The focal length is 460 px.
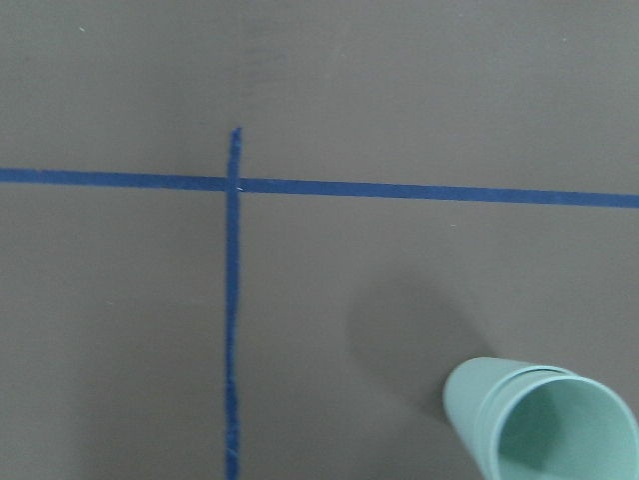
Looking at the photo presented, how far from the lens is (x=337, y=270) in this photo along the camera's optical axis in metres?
0.324

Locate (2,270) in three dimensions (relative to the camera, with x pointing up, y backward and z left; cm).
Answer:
(-1.9, -31.5, 21.6)

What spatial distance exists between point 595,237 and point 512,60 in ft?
0.461

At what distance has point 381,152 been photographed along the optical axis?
32.8 centimetres

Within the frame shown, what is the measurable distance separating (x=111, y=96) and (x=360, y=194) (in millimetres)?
187

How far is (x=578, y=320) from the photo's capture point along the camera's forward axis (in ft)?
1.080

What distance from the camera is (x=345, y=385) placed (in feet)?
1.053

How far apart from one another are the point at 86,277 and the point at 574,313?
1.122 feet

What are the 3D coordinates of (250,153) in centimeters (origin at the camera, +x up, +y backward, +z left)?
(6.2, -32.4, 4.9)

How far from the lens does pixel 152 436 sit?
1.031 ft

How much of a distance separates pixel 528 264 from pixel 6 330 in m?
0.364

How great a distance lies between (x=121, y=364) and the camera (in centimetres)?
31.5

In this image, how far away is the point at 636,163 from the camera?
1.099 ft

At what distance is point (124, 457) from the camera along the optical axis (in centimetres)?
31.3

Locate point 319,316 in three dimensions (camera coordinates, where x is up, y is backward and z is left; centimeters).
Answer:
(-5.2, -32.2, 0.0)

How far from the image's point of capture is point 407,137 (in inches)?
12.96

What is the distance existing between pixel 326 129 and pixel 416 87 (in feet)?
0.234

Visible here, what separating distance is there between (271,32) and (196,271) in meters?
0.176
